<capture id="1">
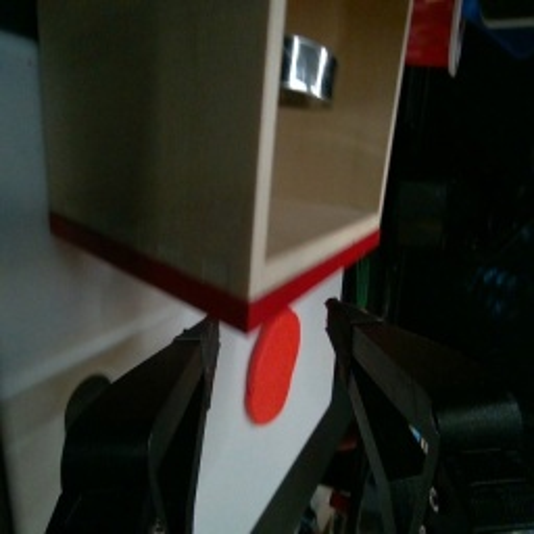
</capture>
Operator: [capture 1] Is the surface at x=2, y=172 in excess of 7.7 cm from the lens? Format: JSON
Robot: {"value": true}
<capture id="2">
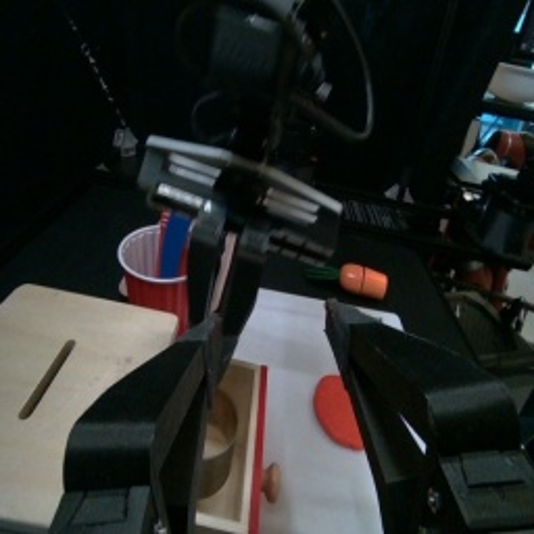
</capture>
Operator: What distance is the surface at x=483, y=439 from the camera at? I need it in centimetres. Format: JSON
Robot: {"value_cm": 6.7}
